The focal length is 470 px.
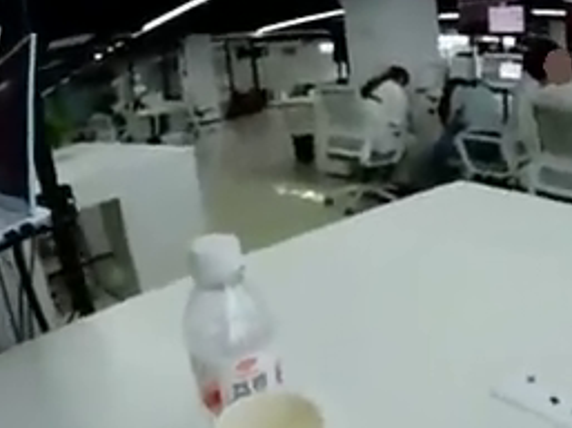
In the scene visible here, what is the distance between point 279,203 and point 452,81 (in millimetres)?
1666

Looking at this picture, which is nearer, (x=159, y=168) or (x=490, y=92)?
(x=159, y=168)

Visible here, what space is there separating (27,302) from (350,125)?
2496 mm

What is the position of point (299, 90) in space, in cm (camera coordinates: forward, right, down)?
(541.4, 15.7, -146.4)

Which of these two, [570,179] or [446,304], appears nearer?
[446,304]

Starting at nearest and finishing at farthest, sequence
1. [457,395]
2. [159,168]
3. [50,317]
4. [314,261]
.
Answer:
1. [457,395]
2. [314,261]
3. [50,317]
4. [159,168]

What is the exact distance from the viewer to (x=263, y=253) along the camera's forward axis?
736 mm

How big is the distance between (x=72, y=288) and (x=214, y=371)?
61.2 cm

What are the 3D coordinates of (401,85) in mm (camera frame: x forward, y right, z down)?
(3316, 842, -963)

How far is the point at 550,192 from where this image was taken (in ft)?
7.190

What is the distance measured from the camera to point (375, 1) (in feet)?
16.566

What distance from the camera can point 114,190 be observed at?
1930mm

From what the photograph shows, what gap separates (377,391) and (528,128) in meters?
2.250

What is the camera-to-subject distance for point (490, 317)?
18.81 inches

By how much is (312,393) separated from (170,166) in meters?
1.762

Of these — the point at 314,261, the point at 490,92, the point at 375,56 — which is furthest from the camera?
the point at 375,56

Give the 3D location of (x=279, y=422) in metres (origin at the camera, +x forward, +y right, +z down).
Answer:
(0.271, -0.004, 0.128)

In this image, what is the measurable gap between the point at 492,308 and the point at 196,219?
5.734 ft

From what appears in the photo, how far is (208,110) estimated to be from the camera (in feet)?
18.311

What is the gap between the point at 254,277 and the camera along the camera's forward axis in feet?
2.150

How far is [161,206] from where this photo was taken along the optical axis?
79.69 inches

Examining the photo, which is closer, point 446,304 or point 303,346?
point 303,346

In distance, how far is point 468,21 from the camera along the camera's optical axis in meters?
3.204
